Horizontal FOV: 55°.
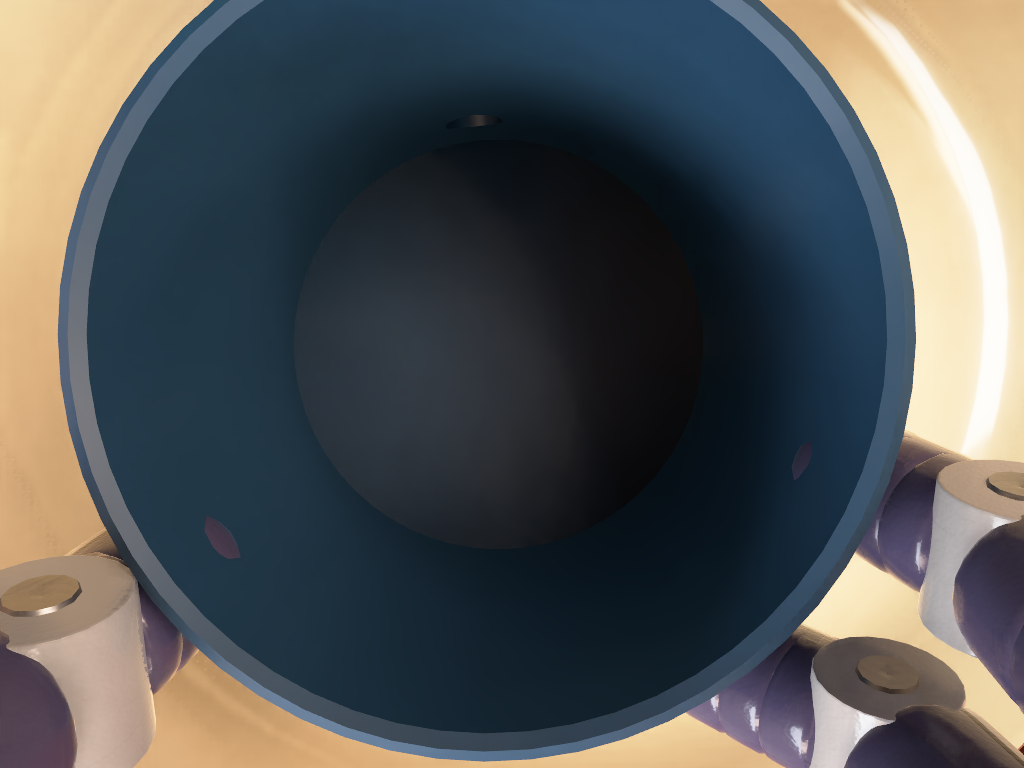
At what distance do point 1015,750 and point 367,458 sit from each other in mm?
125

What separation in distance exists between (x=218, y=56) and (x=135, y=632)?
0.062 metres

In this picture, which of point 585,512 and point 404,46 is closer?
point 404,46

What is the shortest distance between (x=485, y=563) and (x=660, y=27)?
0.102 m

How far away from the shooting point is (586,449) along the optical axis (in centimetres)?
19.2

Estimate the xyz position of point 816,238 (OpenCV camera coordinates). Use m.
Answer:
(0.037, -0.018, 0.119)

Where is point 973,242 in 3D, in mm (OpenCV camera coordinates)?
(96, -29, 204)

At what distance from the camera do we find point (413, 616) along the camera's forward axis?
0.463 ft

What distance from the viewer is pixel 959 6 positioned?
178 mm

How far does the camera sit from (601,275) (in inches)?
7.53

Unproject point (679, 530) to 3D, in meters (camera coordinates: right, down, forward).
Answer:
(0.026, 0.023, 0.153)

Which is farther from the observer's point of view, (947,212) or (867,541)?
(947,212)

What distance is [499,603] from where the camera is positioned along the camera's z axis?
0.154 metres

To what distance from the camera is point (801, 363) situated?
131mm

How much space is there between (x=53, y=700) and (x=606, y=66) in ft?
0.336

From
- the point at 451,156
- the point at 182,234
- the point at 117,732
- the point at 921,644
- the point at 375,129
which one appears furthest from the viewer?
the point at 921,644

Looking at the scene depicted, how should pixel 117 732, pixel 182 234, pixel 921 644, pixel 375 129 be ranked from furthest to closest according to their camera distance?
1. pixel 921 644
2. pixel 375 129
3. pixel 182 234
4. pixel 117 732

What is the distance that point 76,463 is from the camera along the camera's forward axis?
0.688 feet

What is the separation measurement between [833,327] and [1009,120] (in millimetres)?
98

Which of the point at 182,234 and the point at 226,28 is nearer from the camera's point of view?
the point at 226,28

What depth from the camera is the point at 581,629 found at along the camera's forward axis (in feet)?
0.441

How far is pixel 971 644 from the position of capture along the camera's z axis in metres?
0.095

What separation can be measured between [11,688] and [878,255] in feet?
0.310
